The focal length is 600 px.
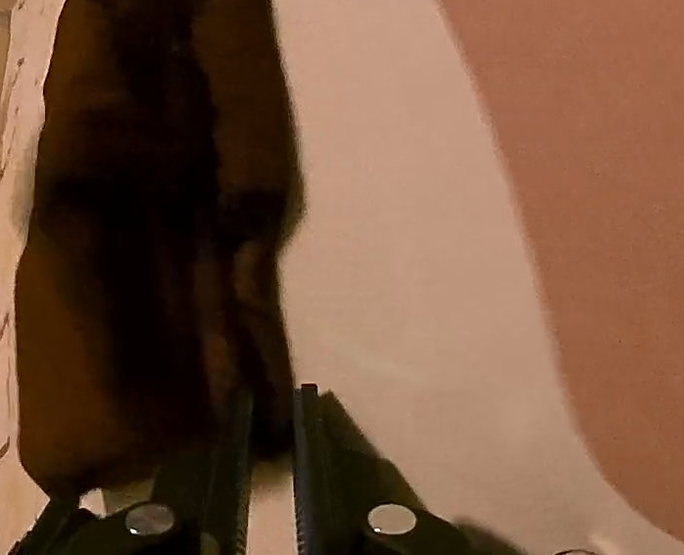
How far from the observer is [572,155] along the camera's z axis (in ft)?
0.293

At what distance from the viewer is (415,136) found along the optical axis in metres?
0.120

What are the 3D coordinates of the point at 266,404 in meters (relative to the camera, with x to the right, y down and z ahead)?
(-0.019, 0.033, 0.152)

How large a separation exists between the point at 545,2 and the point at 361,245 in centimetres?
6.5

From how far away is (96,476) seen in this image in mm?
150

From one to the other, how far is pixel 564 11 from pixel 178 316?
121 mm

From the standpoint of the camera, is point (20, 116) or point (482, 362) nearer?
point (482, 362)

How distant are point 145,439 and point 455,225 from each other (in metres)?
0.093

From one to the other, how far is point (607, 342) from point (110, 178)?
5.22 inches

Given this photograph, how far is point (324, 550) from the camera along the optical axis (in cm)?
7.4

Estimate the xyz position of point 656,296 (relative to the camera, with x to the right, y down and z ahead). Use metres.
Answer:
(0.044, 0.003, 0.076)

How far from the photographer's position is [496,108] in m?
0.102

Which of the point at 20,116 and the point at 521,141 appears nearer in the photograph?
the point at 521,141

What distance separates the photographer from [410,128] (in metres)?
0.121

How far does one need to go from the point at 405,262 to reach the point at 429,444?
0.036 m

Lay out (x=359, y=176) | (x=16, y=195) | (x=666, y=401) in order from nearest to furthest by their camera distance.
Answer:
(x=666, y=401) < (x=359, y=176) < (x=16, y=195)

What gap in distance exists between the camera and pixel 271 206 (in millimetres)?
150

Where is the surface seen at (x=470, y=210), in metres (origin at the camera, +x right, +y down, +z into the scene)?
(0.023, -0.012, 0.107)

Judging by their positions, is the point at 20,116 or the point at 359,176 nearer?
the point at 359,176

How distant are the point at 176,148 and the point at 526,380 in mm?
116

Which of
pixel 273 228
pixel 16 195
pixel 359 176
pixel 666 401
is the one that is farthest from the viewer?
pixel 16 195

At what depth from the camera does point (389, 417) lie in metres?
0.121

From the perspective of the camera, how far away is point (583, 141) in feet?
0.287
